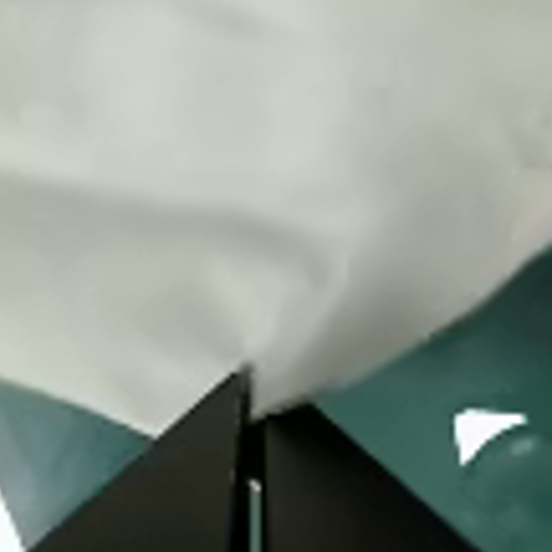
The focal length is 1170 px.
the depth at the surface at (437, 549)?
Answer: Roughly 113 mm
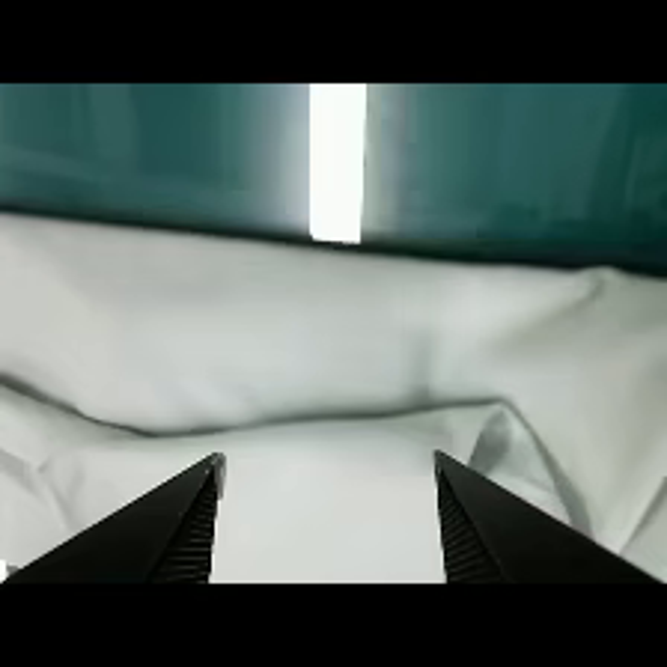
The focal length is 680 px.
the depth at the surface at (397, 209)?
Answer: Roughly 256 mm
